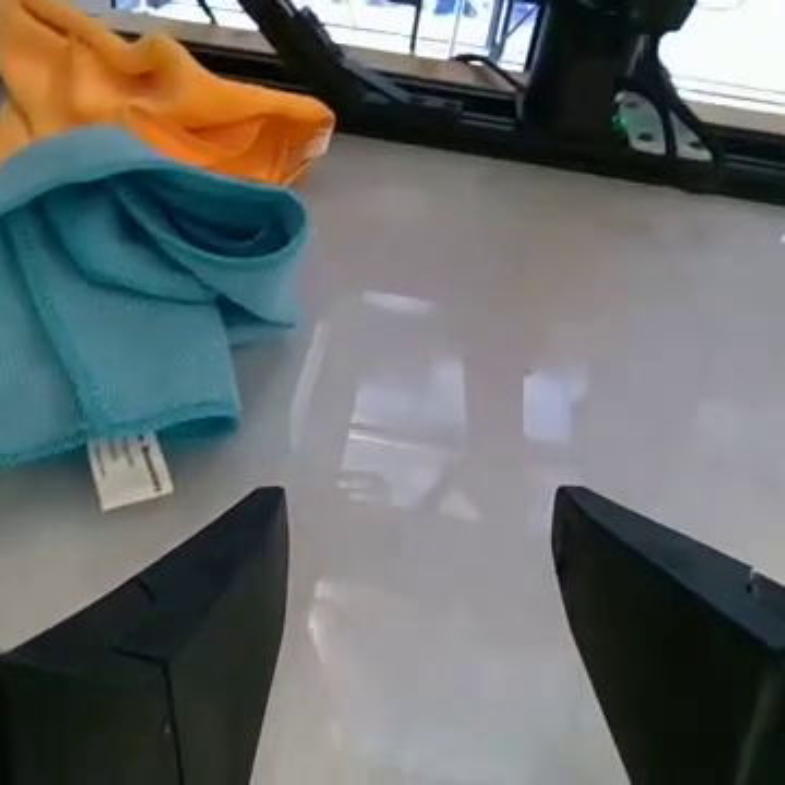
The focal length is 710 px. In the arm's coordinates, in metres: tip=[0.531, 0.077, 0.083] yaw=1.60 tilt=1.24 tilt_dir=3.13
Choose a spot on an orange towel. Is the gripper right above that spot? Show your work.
Orange towel: at (83, 77)
Where the gripper would land: (367, 753)
Gap right in the image ≈ -0.143 m
Gap up in the image ≈ 0.291 m
Image right, in the arm's axes = (cos(yaw), sin(yaw)) = (cos(1.60), sin(1.60)) = (-0.029, 1.000)
Image up, in the arm's axes = (-sin(yaw), cos(yaw)) = (-1.000, -0.029)
Move = gap right * image right + gap up * image up = -0.143 * (-0.029, 1.000) + 0.291 * (-1.000, -0.029) = (-0.287, -0.151) m
Goal = tip + move = (0.531, 0.077) + (-0.287, -0.151) = (0.244, -0.074) m
Distance to move = sqrt((-0.287)^2 + (-0.151)^2) = 0.324 m
Lined up (within 0.02 m)? 0.324 >= 0.02, so no
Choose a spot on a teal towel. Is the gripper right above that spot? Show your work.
Teal towel: at (114, 260)
Where the gripper would land: (367, 753)
Gap right in the image ≈ -0.085 m
Gap up in the image ≈ 0.129 m
Image right, in the arm's axes = (cos(yaw), sin(yaw)) = (cos(1.60), sin(1.60)) = (-0.029, 1.000)
Image up, in the arm's axes = (-sin(yaw), cos(yaw)) = (-1.000, -0.029)
Move = gap right * image right + gap up * image up = -0.085 * (-0.029, 1.000) + 0.129 * (-1.000, -0.029) = (-0.127, -0.089) m
Goal = tip + move = (0.531, 0.077) + (-0.127, -0.089) = (0.404, -0.012) m
Distance to move = sqrt((-0.127)^2 + (-0.089)^2) = 0.155 m
Lined up (within 0.02 m)? 0.155 >= 0.02, so no
